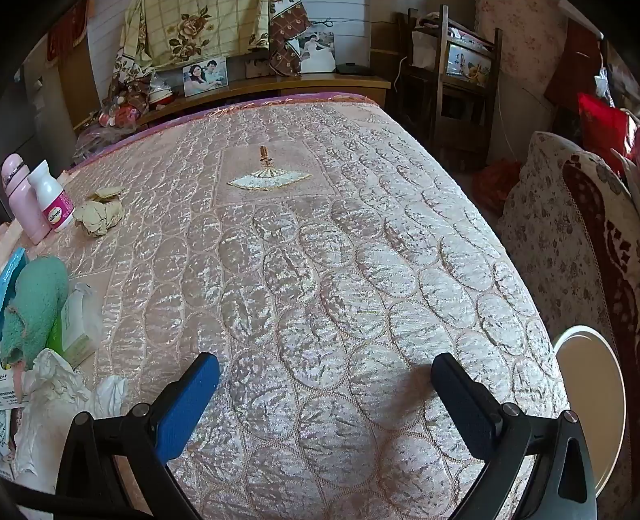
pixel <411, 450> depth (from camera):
0.079 m.
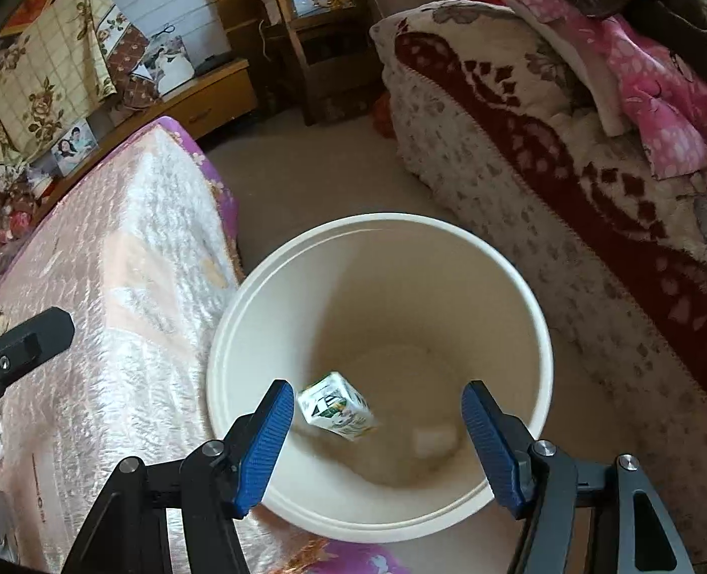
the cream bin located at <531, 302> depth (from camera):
0.204 m.
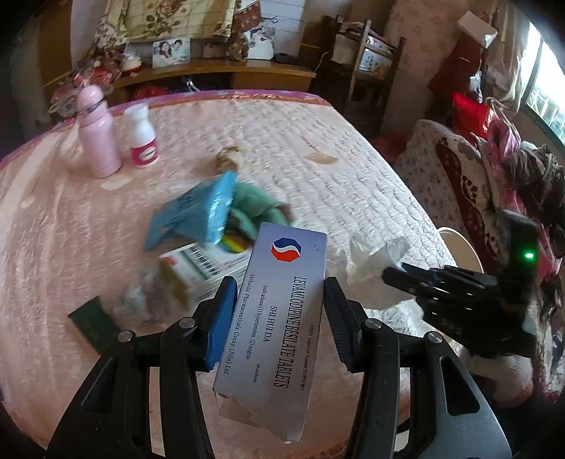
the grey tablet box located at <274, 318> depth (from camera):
0.100 m.
